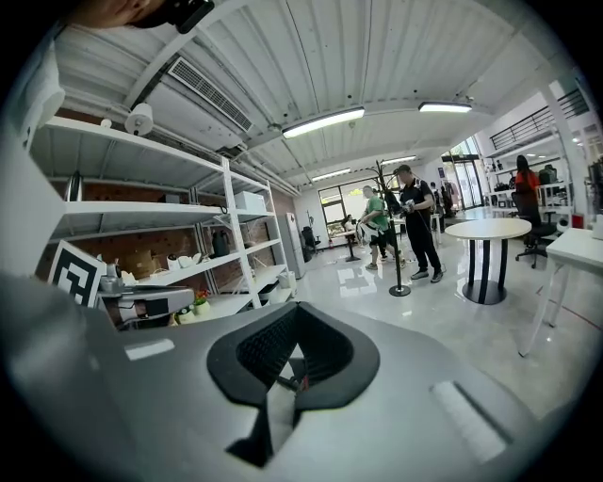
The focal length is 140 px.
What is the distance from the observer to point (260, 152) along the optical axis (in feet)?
8.817

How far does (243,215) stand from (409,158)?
465.7 cm

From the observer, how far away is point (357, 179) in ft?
15.350

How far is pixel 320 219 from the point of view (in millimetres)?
5126

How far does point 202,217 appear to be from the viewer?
1.105m

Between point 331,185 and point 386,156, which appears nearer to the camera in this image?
point 386,156

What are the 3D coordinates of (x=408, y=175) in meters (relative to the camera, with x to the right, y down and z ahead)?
(1.428, -0.790, 1.533)

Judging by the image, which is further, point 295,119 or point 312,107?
point 295,119

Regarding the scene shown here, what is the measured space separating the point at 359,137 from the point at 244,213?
9.965 ft

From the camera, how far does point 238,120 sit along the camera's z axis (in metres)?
1.390

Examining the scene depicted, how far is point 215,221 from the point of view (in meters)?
1.671

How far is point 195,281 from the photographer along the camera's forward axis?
4.280 ft

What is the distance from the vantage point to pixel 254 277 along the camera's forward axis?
1516 mm

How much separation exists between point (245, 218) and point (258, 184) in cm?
52.0

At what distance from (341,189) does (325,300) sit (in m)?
4.047

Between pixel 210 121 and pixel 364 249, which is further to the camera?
pixel 364 249

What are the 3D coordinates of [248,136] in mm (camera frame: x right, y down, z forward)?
(-893, -1698, 2092)

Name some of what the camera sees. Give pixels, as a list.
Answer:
- vacuum cleaner (303, 384)
